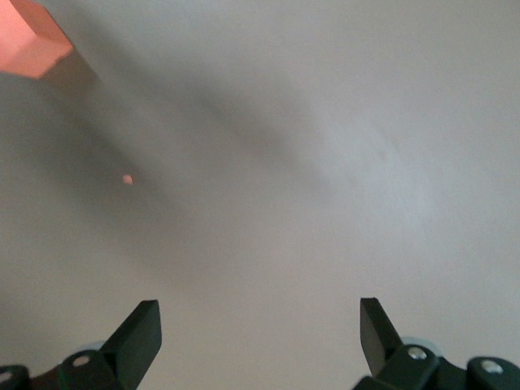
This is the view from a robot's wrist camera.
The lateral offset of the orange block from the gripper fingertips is 251 millimeters left.
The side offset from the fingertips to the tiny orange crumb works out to 182 millimeters left.
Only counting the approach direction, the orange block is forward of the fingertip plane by 216 millimeters.
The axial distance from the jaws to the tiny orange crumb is 271 millimeters.
